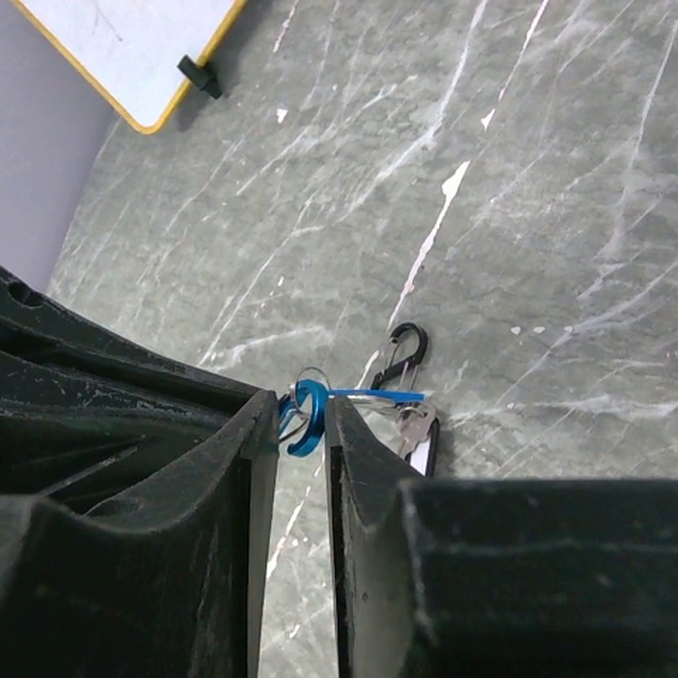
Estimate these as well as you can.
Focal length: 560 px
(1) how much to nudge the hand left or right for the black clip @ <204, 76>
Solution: 9.7 cm to the left
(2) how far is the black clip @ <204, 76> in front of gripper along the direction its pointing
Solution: about 37.8 cm
